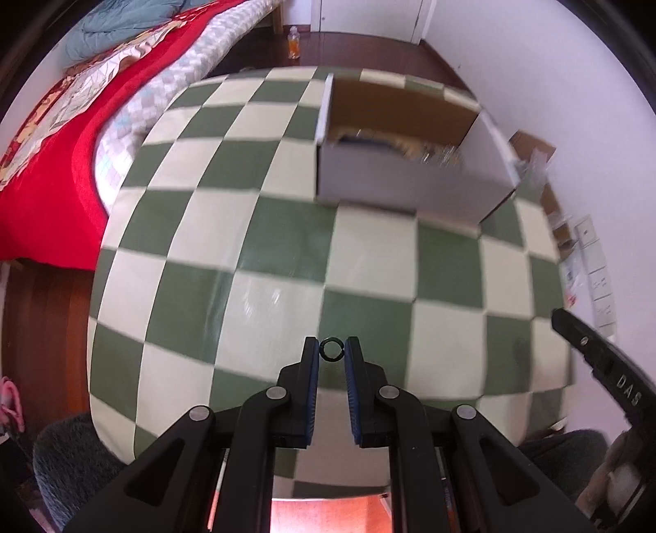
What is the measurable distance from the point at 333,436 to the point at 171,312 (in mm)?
169

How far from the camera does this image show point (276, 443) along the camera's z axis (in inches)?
2.70

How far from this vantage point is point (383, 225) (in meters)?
0.22

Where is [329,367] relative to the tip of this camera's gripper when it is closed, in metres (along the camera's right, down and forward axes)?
(-0.001, 0.033, 0.052)

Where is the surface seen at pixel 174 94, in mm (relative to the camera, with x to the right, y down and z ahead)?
(-304, -357, 322)

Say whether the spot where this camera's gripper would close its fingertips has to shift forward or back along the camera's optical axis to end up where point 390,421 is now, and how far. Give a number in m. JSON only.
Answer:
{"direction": "back", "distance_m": 0.057}

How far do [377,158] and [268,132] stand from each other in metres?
0.16

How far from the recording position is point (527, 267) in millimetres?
224

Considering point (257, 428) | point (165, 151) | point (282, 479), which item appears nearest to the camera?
point (257, 428)

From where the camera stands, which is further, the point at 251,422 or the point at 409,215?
the point at 409,215

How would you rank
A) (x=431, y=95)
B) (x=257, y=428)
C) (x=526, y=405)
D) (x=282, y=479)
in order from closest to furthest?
(x=257, y=428), (x=282, y=479), (x=526, y=405), (x=431, y=95)

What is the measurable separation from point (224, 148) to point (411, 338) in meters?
0.28

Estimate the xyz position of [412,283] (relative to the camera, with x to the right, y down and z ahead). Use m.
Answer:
(0.071, 0.005, 0.208)

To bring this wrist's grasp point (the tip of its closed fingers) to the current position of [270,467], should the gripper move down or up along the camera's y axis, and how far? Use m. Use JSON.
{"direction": "down", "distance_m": 0.019}

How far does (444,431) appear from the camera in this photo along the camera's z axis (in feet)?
0.22

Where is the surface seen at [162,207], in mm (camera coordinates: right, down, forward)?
(-179, -75, 217)

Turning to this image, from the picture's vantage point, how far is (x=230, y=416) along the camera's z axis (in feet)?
0.25

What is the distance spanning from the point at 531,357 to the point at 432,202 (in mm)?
194

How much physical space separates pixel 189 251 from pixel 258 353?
0.369 feet

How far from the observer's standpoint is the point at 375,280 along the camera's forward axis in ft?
0.68

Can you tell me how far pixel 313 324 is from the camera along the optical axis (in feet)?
0.63

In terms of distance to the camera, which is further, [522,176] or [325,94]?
[522,176]

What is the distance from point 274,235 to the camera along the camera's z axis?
0.700 feet

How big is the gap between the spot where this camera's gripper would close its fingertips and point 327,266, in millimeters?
89

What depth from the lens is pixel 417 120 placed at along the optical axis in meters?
0.24

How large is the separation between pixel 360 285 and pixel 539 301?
21.5 cm

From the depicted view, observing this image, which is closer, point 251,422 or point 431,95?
point 251,422
